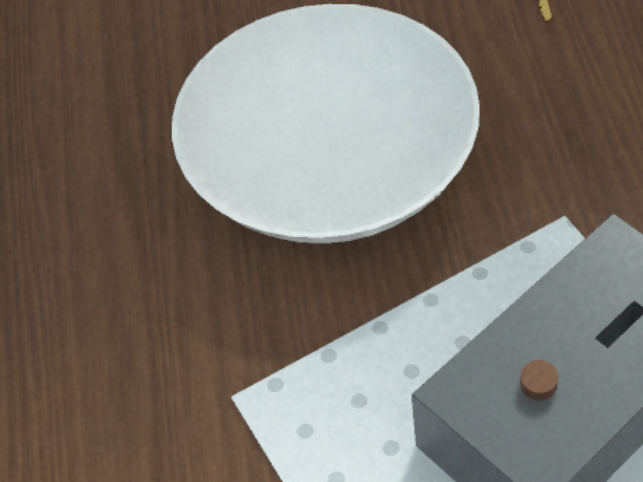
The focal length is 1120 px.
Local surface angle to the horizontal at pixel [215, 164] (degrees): 48°
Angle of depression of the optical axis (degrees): 53°
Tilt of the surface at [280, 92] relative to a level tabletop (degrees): 40°
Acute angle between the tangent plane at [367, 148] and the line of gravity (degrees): 90°
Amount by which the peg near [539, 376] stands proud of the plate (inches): 0.3 inches
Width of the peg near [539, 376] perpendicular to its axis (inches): 0.7 inches
